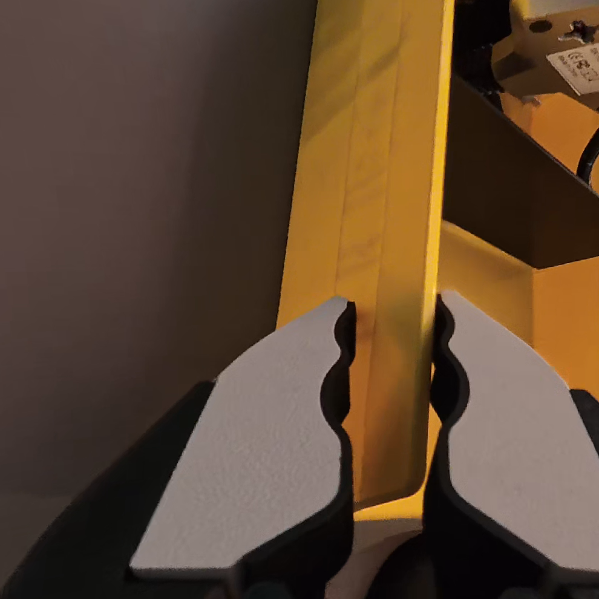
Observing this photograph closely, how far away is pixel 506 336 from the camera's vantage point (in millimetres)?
102

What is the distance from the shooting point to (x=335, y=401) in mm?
97

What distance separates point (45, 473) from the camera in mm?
160

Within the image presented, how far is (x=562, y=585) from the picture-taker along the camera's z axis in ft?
0.177

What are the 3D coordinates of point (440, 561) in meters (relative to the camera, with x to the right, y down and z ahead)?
(0.023, 0.042, 0.072)

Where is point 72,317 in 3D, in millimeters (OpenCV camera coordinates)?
(-68, 7, 173)

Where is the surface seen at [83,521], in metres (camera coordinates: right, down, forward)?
(-0.029, 0.032, 0.074)

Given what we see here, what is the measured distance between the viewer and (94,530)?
72 mm

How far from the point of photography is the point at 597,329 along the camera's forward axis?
263 millimetres

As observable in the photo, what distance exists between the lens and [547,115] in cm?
31.0

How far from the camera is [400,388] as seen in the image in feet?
0.392

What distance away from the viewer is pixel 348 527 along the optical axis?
2.80 inches
